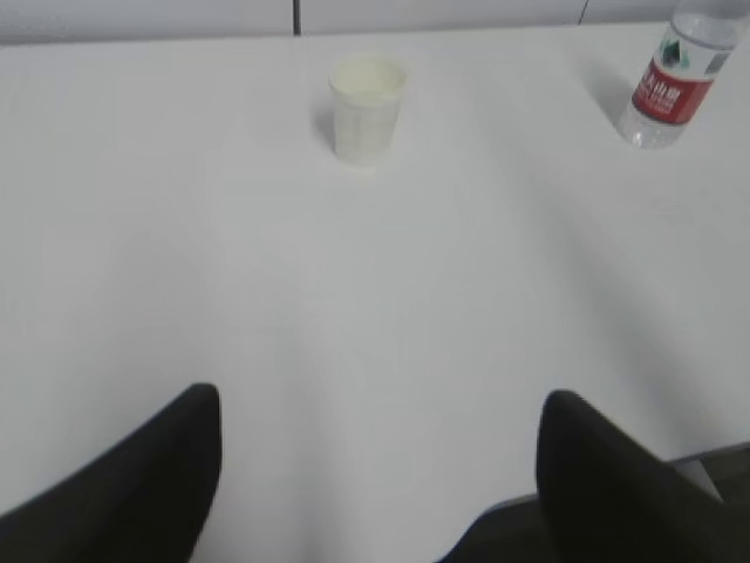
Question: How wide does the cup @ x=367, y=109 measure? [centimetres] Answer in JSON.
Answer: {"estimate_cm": 6}

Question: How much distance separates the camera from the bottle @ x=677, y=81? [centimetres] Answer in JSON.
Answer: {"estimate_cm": 52}

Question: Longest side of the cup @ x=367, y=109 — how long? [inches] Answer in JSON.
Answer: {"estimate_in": 4}

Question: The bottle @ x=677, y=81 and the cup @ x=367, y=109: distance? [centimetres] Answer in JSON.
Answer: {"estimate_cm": 28}

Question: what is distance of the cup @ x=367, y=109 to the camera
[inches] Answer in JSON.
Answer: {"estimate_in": 19}

